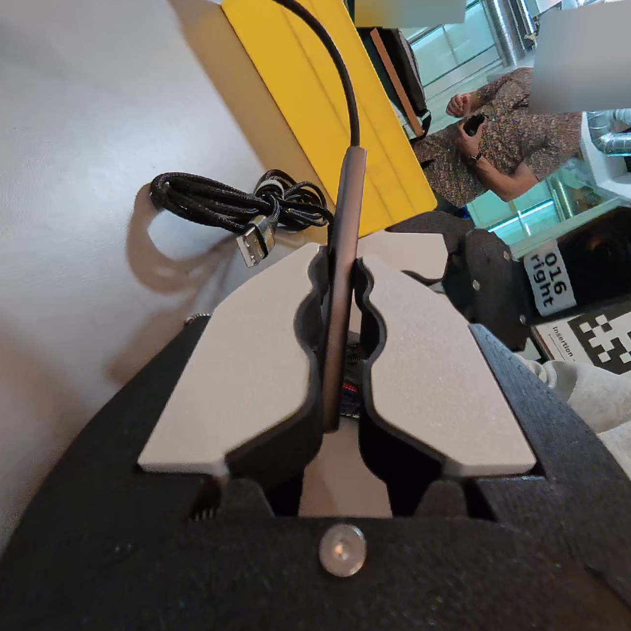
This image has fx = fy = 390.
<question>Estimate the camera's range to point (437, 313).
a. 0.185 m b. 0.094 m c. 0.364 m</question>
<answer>b</answer>
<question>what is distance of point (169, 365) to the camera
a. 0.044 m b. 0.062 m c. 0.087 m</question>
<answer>c</answer>
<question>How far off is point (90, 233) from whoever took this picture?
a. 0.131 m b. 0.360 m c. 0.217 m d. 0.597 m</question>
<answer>a</answer>
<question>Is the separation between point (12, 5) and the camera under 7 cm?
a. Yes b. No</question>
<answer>b</answer>
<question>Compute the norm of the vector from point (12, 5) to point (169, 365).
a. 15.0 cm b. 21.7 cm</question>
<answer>a</answer>
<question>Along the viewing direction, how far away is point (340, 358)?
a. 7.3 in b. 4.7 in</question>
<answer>b</answer>
